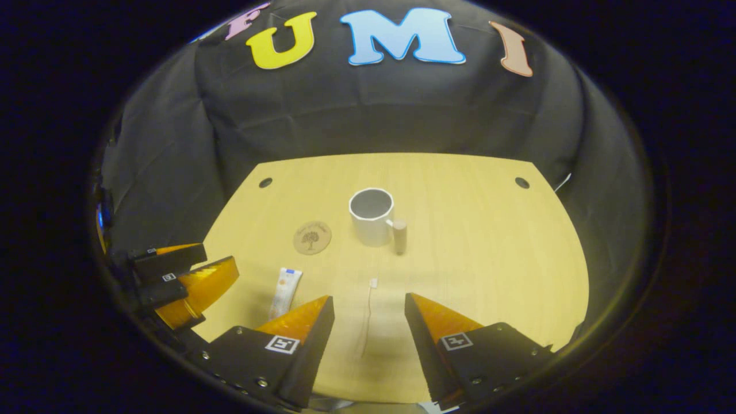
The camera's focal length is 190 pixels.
- sensor-to-toothbrush at (x=368, y=313) distance: 255 millimeters.
- the toothpaste at (x=286, y=292) distance to camera: 290 millimeters.
- the coaster at (x=311, y=237) / the toothbrush at (x=368, y=313) distance: 199 millimeters.
- point (x=507, y=286) vs the coaster at (x=311, y=237) farther: The coaster at (x=311, y=237).
- distance between point (x=334, y=254) and the toothpaste at (x=286, y=292): 118 millimeters.
- excess range of point (x=328, y=149) relative to point (x=334, y=254): 340 millimeters.
- point (x=371, y=289) distance from viewpoint: 281 millimeters.
- point (x=349, y=359) depth from viewpoint: 208 millimeters.
